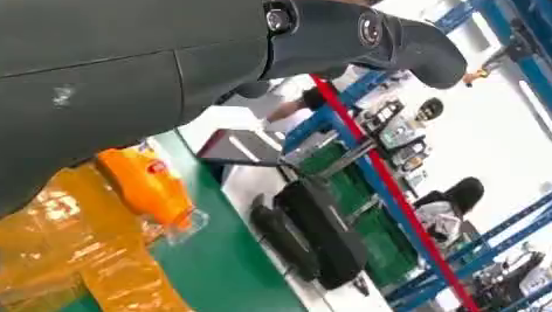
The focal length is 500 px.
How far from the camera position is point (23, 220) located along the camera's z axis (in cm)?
50.1

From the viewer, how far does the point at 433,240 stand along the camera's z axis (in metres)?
2.465

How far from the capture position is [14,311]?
1.391 feet

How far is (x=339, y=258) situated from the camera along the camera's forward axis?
101.3cm
